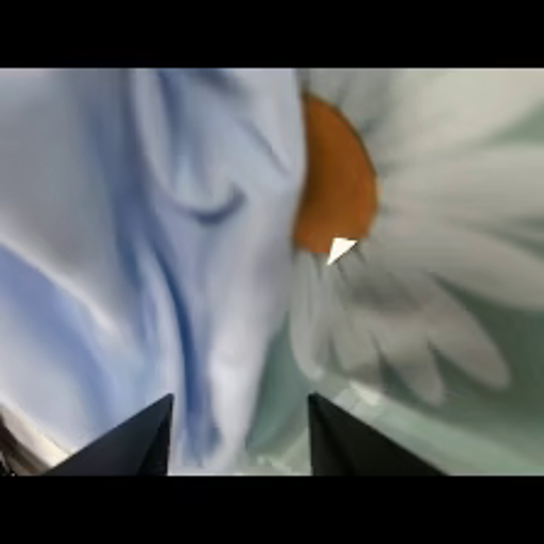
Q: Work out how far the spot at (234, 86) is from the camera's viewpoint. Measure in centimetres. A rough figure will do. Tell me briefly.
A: Looks like 14cm.
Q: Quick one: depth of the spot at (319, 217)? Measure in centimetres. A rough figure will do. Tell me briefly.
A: Estimated at 15cm.
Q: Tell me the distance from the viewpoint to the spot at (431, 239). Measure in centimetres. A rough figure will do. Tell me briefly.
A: 13cm.
